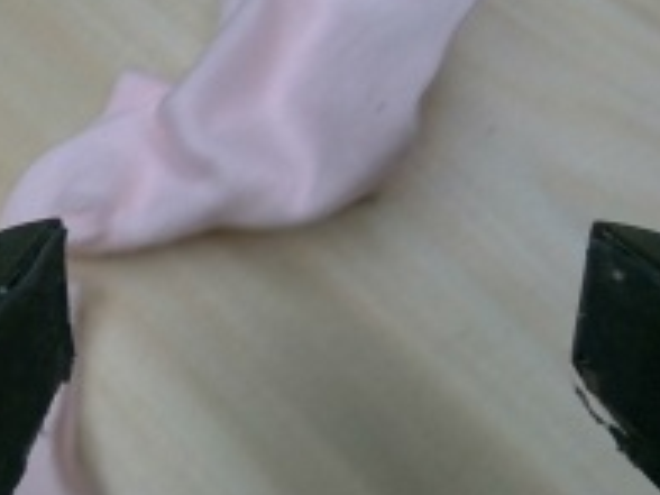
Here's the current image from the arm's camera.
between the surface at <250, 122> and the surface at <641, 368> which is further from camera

the surface at <250, 122>

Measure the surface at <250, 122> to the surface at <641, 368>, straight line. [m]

approximately 0.116m

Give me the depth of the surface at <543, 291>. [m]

approximately 0.175m

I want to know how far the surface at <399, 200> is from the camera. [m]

approximately 0.180m

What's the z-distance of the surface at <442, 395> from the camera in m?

approximately 0.169m

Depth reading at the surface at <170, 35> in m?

approximately 0.190m

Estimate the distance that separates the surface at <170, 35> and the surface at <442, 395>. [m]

approximately 0.114m

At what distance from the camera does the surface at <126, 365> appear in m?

approximately 0.169m

